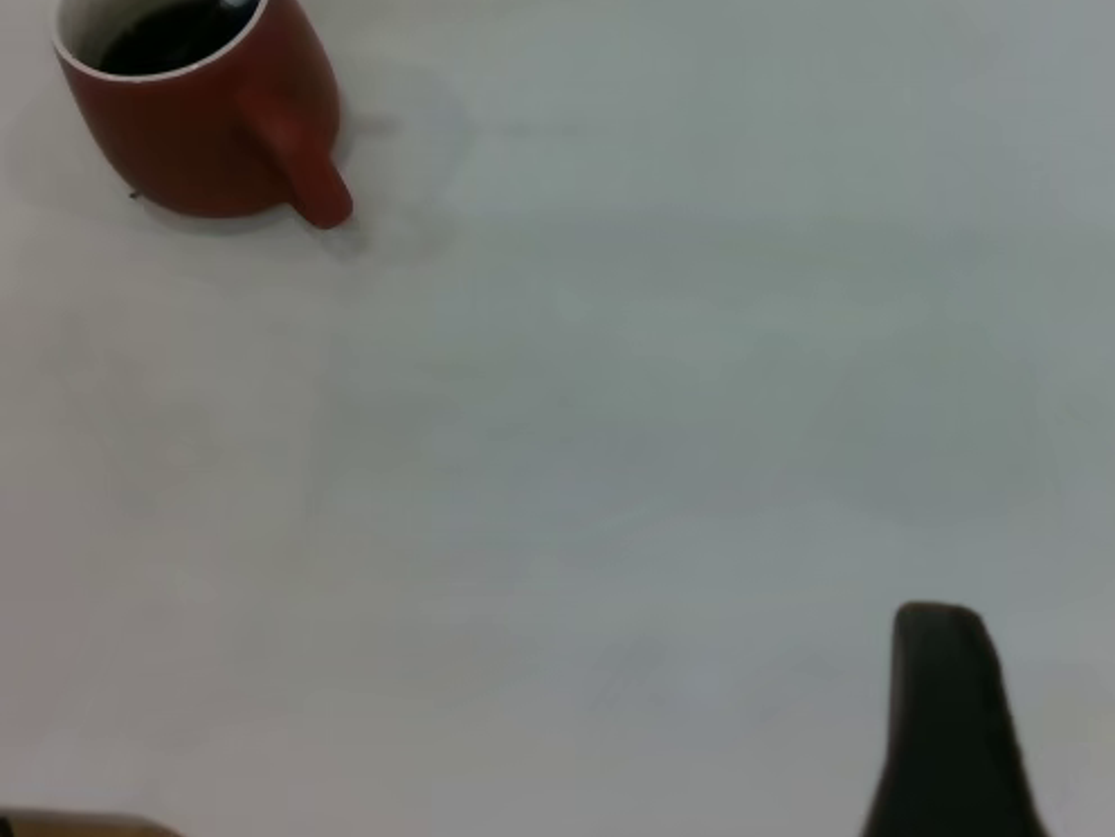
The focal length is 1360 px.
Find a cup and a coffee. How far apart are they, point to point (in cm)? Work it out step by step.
Cup: pixel (228, 136), depth ~ 48.7 cm
Coffee: pixel (187, 30), depth ~ 48.3 cm
Offset in the image plane ~ 3.9 cm
Depth offset = 48.7 - 48.3 = 0.4 cm
Total distance = sqrt(offset in the image plane**2 + depth offset**2) = sqrt(3.9**2 + 0.4**2) = 3.9 cm
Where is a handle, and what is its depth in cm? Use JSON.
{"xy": [322, 199], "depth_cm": 50.8}
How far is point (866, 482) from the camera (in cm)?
50.2
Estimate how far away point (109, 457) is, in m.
0.51
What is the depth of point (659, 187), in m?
0.56
